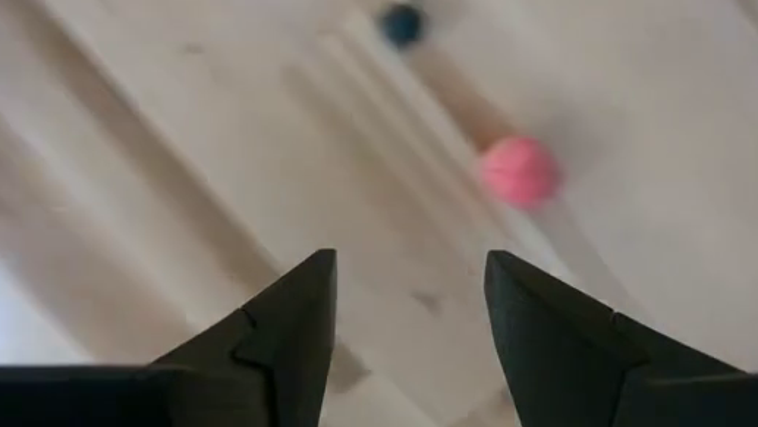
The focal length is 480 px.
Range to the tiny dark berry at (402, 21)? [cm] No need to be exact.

16 centimeters

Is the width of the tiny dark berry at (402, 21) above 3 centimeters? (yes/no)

no

